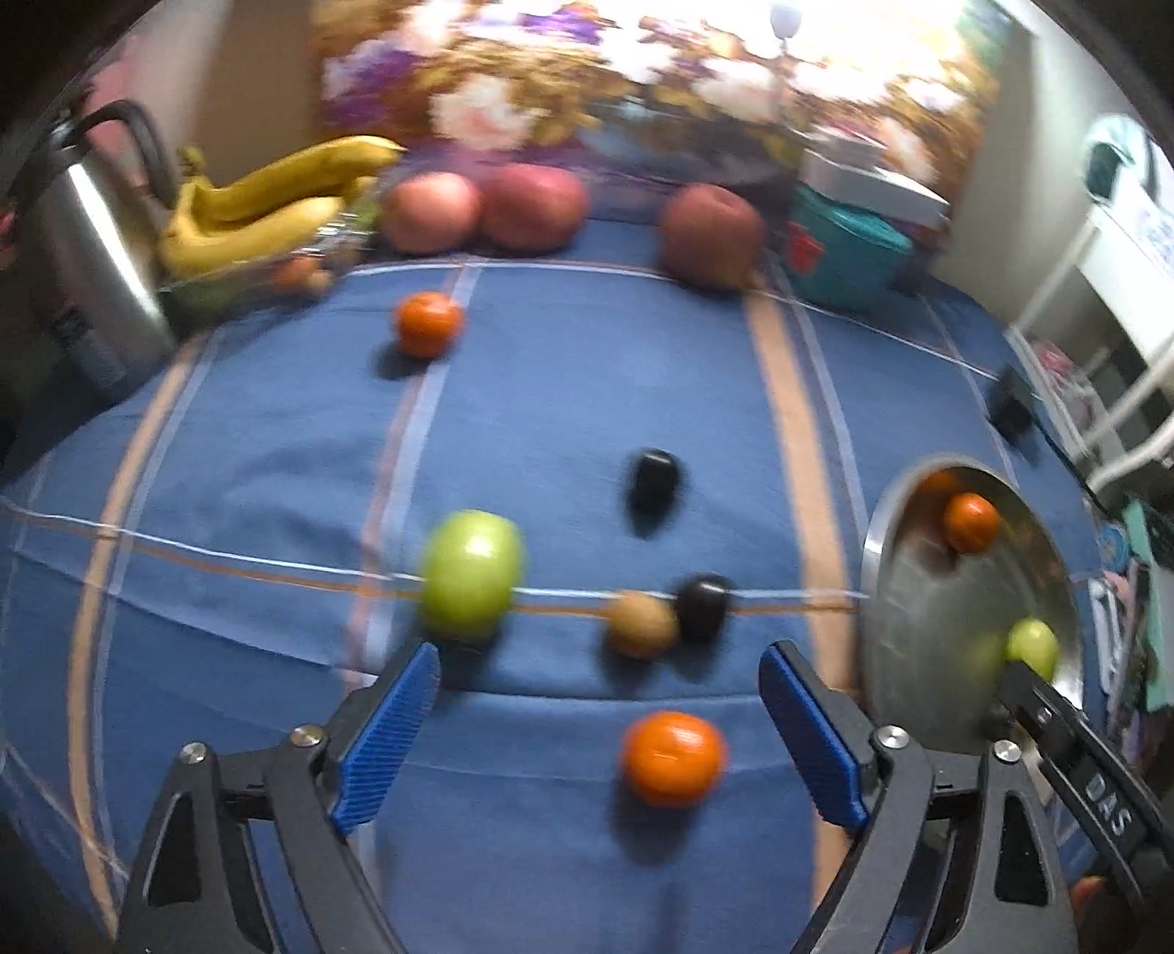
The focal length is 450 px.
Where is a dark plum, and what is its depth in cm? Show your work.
Pixel: (703, 606)
Edges: (674, 610), (729, 610)
Apparent size = 729 - 674 = 55 px
True size ≈ 2.2 cm
Depth = focal length * true size / apparent size = 450 * 2.2 / 55 = 18.0 cm
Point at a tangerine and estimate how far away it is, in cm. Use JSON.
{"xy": [672, 756], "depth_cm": 13.6}
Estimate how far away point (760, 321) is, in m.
0.27
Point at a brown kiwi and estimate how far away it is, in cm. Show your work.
Pixel: (643, 624)
Edges: (607, 625), (677, 625)
Apparent size = 677 - 607 = 70 px
True size ≈ 2.7 cm
Depth = focal length * true size / apparent size = 450 * 2.7 / 70 = 17.4 cm
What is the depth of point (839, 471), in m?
0.23
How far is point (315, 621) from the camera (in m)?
0.17
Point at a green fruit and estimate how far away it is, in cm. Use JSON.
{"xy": [474, 573], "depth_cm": 15.3}
